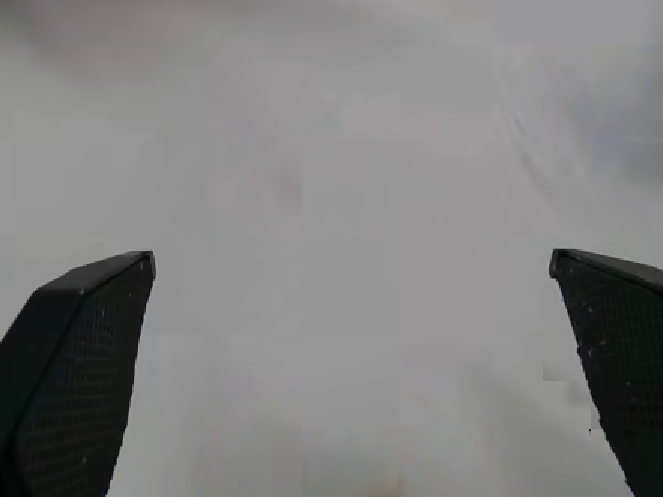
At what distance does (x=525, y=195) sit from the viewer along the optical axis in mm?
229

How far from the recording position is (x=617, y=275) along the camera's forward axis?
3.46 inches

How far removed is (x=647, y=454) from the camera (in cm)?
8.0

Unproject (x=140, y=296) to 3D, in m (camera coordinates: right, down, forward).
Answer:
(-0.031, 0.008, 0.096)

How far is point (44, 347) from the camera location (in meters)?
0.064

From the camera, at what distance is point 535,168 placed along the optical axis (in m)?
0.239

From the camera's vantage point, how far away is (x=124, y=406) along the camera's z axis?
0.086 meters

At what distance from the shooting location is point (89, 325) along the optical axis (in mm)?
73

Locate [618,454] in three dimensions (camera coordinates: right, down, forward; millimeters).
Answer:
(40, 29, 87)

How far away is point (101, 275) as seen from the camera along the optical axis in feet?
0.266

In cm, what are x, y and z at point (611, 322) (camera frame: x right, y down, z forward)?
(4.0, 1.1, 8.9)

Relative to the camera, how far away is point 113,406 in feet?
0.266
